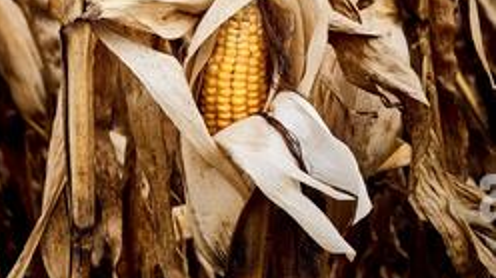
Operator: What does the corn cob located at [237, 71] measure across (cm)? A rough figure will do.
Robot: About 5 cm.
Operator: Estimate the camera's range to the corn cob located at [237, 71]. (in cm) A rough figure will do.
Robot: About 110 cm.
